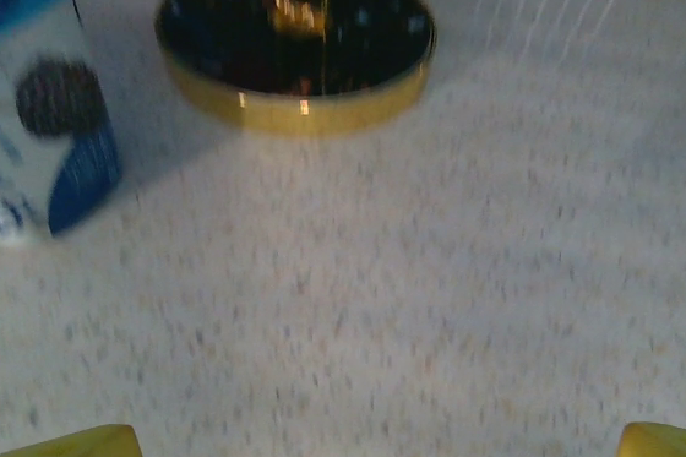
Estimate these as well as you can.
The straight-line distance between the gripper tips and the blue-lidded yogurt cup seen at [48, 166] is 158 millimeters.
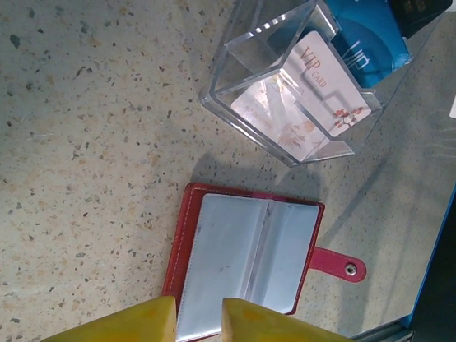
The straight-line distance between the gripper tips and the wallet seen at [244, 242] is 125 millimeters.
